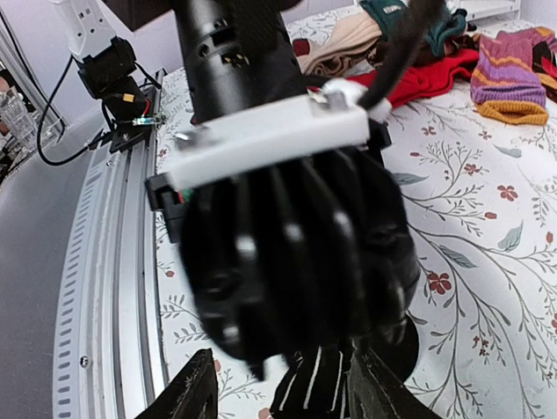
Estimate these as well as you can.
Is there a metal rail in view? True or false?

True.

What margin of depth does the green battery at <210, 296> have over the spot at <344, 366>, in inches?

Not in the image.

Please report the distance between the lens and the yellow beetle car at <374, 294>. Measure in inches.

Not in view.

